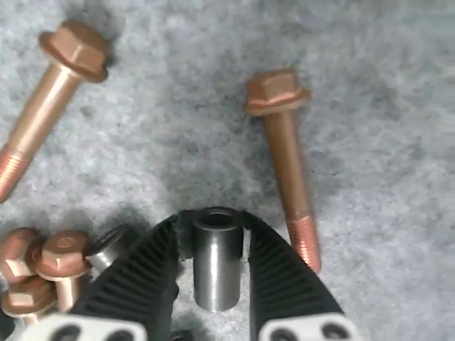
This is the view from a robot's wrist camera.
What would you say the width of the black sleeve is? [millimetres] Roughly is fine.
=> 16 millimetres.
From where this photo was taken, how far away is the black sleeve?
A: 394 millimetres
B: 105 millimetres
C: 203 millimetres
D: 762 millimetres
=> B
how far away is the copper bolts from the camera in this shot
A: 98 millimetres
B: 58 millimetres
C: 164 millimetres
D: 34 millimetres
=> A
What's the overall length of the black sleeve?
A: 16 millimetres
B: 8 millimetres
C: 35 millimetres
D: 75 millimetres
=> C
